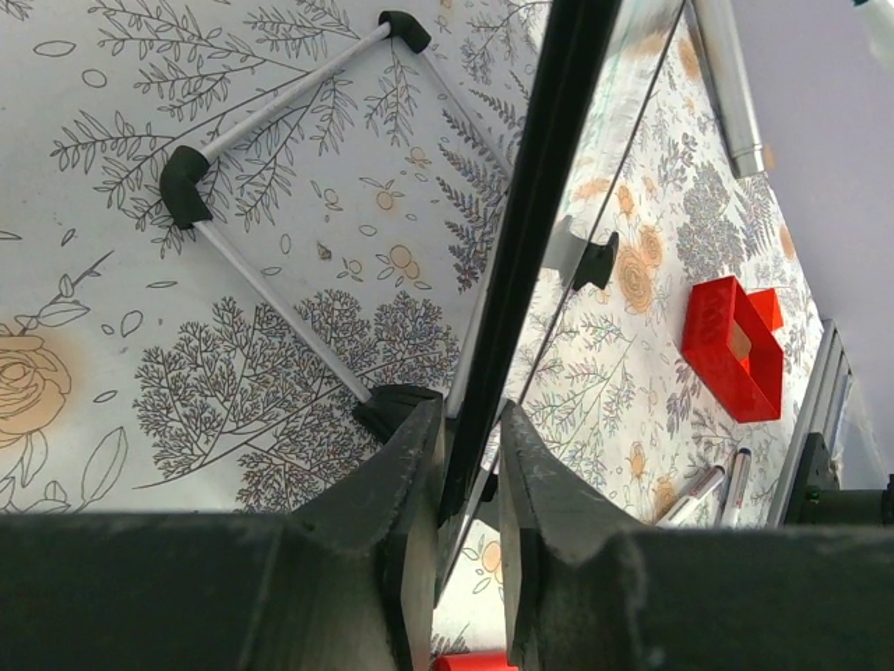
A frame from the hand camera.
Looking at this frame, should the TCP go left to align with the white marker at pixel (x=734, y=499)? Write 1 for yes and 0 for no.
0
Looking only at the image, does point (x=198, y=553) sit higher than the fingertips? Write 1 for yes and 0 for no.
0
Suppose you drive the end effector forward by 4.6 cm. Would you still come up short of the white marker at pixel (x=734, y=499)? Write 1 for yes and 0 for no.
1
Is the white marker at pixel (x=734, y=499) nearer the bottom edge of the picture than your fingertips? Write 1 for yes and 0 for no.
1
